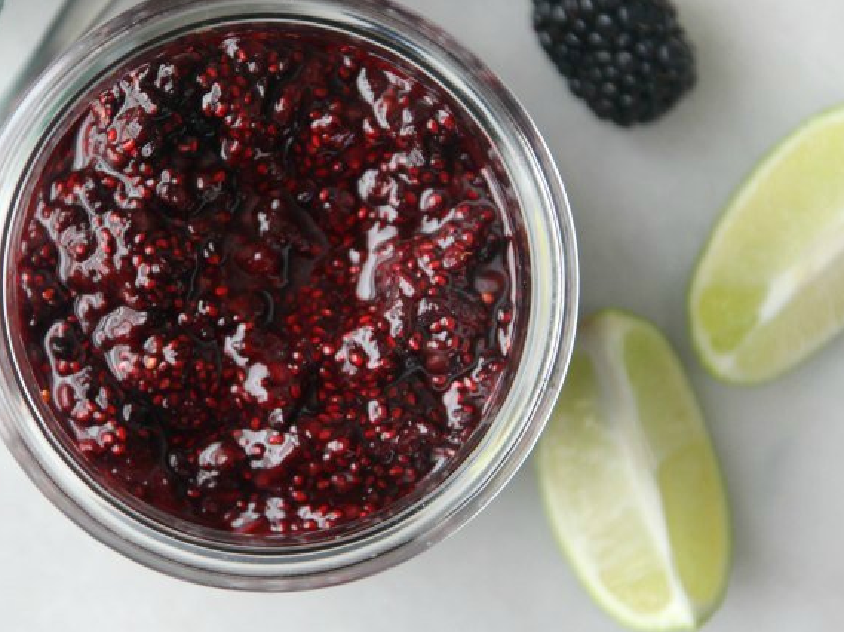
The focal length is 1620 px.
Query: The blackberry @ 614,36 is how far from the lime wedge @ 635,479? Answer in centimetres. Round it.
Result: 7 centimetres
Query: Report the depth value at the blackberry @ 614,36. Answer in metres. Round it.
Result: 0.25 metres
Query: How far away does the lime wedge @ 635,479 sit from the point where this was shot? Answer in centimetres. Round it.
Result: 26 centimetres
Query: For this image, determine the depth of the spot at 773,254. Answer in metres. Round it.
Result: 0.26 metres
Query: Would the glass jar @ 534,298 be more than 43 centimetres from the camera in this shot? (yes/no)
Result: no
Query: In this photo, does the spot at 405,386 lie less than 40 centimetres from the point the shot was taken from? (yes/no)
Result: yes
